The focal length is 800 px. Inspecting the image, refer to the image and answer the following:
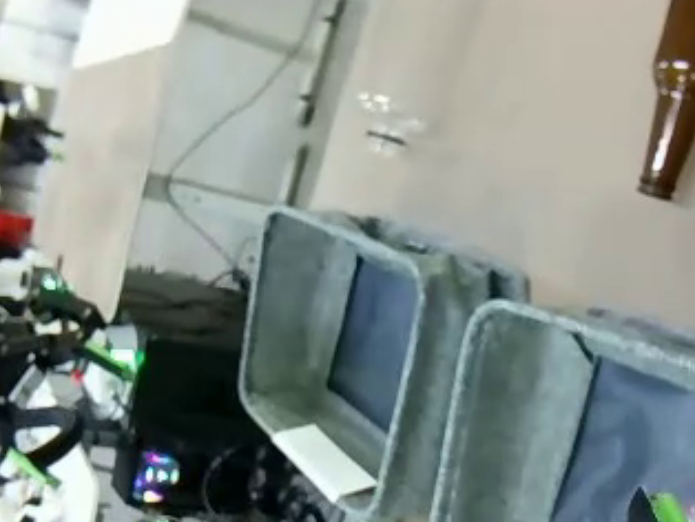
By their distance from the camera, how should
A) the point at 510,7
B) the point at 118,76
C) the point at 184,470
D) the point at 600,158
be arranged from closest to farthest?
1. the point at 600,158
2. the point at 510,7
3. the point at 118,76
4. the point at 184,470

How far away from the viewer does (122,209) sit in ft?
5.778

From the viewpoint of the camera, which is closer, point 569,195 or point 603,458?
point 603,458

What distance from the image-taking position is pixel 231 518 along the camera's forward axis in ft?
8.139

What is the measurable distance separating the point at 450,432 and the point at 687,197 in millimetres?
235

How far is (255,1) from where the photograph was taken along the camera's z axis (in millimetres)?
2529

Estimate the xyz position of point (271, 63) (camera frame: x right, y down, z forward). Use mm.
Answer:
(-252, -653, 2601)

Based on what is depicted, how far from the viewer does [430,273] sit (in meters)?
0.612

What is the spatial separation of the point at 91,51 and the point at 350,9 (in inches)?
35.24

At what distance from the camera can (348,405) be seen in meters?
0.825

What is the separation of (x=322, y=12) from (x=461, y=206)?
82.93 inches

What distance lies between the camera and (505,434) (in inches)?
22.38

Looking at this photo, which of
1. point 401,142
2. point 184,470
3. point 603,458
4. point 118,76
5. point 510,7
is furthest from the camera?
point 184,470

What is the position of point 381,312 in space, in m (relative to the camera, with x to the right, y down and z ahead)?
(0.034, 0.052, 0.808)

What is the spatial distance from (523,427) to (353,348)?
0.296 metres

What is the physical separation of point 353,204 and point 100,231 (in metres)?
1.140

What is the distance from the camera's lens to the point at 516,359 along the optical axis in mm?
559

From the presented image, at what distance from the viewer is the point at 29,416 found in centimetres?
53.6

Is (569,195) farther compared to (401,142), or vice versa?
(401,142)

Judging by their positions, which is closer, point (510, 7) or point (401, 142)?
point (510, 7)

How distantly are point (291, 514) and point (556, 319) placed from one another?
6.731 feet

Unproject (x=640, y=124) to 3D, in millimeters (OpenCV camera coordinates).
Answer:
(220, -106, 580)

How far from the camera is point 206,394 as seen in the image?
193.8cm
